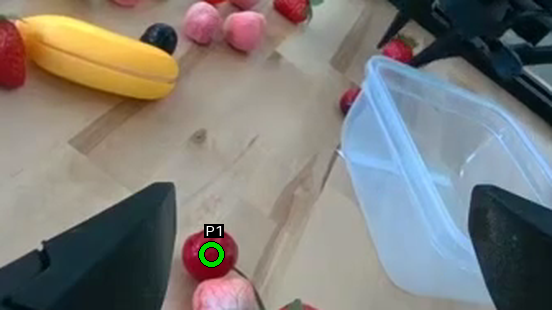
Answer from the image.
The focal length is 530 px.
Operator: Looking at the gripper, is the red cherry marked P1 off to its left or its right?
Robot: Left, I think.
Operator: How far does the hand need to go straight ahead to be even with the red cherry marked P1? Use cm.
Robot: I'd say 14.5 centimeters.
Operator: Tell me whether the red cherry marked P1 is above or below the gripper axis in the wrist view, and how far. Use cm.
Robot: Offset is 11.3 centimeters down.
